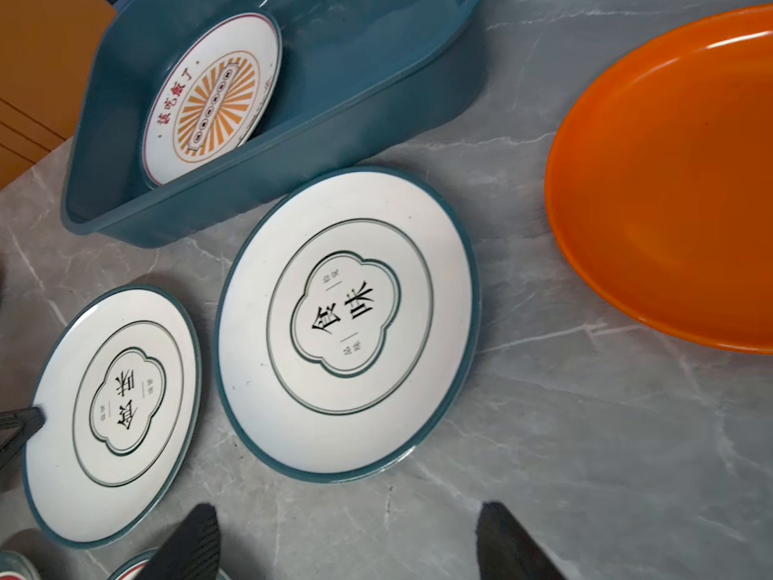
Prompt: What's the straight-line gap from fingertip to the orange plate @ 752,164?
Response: 222 mm

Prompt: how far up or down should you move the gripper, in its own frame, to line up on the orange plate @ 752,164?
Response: 49 mm up

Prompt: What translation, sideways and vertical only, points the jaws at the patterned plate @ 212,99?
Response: 119 mm to the left and 55 mm up

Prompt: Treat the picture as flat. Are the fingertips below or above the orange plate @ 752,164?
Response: below

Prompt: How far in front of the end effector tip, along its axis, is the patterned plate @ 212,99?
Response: 361 mm

